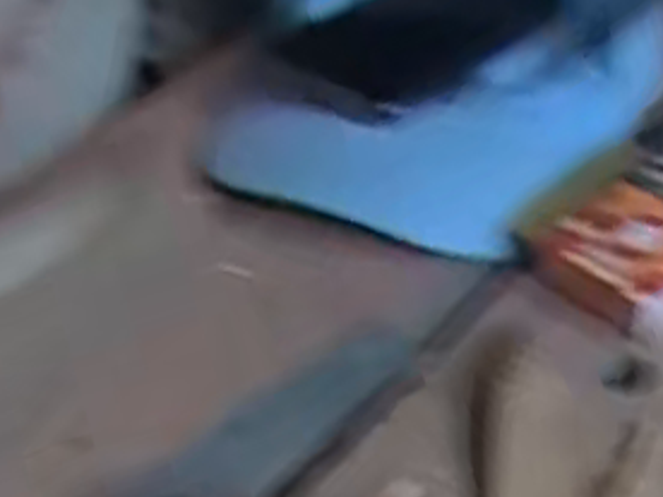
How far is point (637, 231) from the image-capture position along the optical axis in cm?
50.1

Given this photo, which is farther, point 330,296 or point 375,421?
point 330,296

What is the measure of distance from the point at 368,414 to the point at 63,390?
109 mm

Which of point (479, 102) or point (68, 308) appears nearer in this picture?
point (68, 308)

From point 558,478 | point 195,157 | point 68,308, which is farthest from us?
point 195,157

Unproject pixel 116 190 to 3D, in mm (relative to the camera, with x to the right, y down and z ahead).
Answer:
(-85, -23, 558)

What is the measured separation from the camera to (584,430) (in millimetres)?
449

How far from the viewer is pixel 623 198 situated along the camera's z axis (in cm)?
51.5

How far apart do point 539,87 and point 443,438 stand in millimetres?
183

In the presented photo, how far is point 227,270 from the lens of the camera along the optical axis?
0.533m

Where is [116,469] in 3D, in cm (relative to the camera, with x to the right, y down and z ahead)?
(-7.2, 7.5, 47.4)

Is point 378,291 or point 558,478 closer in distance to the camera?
point 558,478

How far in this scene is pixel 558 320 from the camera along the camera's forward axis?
0.489 meters

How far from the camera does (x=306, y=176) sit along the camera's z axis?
55.2 cm

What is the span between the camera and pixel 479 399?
1.526 ft

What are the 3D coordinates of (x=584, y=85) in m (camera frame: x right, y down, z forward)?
(0.106, -0.069, 0.571)

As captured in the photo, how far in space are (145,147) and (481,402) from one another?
193 millimetres

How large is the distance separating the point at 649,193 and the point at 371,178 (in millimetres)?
111

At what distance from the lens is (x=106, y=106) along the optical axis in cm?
62.8

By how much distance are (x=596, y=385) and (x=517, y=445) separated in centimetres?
3.8

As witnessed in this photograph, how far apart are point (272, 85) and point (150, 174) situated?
77mm

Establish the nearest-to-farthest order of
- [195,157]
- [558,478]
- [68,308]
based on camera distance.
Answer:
[558,478] → [68,308] → [195,157]

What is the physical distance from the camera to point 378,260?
0.538 m
